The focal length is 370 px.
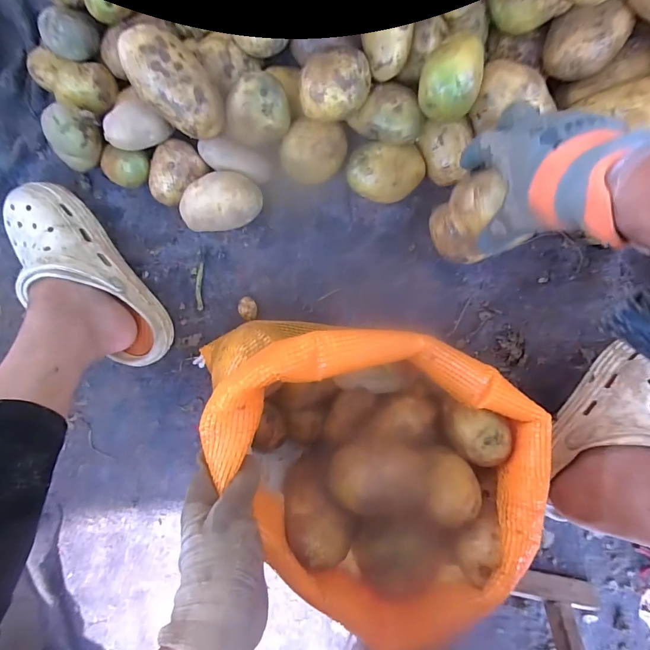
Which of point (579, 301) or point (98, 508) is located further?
point (98, 508)

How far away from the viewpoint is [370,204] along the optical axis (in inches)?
18.60

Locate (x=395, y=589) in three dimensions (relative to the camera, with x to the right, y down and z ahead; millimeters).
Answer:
(66, 250, 348)

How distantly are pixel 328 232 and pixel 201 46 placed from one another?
0.813ft

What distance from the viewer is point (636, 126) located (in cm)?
34.7

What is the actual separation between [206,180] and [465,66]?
11.50 inches

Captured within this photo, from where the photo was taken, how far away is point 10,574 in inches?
10.63

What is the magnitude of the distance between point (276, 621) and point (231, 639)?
1.176ft

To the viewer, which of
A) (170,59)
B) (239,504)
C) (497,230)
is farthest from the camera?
(170,59)

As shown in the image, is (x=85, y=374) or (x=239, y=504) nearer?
(x=239, y=504)

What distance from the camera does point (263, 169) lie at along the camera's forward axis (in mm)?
462

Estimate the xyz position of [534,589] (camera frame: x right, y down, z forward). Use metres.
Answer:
(0.258, 0.325, 0.454)

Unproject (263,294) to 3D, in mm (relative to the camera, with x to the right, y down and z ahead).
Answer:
(-81, -40, 485)

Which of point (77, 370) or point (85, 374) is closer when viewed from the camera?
point (77, 370)

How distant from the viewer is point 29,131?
489 mm

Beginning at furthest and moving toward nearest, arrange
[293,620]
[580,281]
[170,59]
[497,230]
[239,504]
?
[293,620] → [580,281] → [170,59] → [497,230] → [239,504]

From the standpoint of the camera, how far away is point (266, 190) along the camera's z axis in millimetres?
476

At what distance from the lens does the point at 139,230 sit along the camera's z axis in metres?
0.497

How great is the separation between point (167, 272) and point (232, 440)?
0.975 feet

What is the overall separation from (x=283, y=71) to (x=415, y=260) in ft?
0.876

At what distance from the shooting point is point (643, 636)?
464mm

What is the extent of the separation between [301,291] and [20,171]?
408mm

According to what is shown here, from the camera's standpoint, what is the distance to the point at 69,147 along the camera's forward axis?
1.393ft
